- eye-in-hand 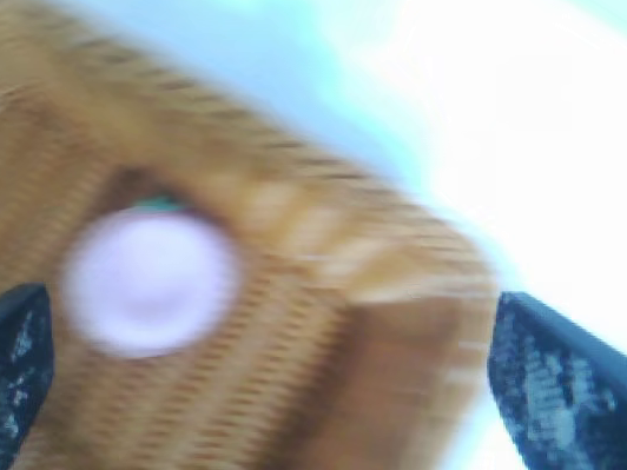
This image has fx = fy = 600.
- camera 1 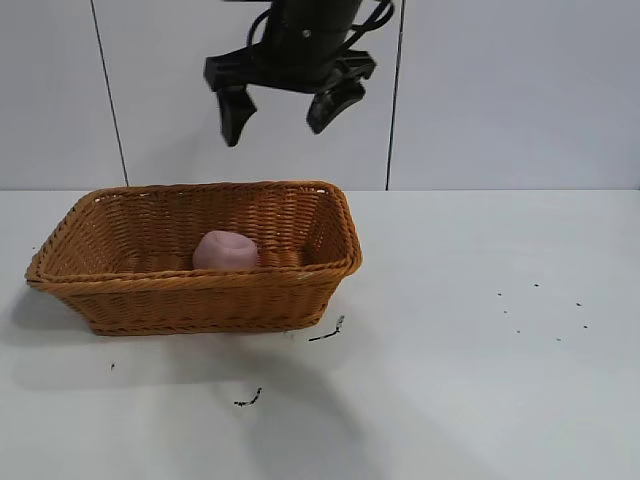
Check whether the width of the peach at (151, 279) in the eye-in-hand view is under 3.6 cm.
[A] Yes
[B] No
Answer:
B
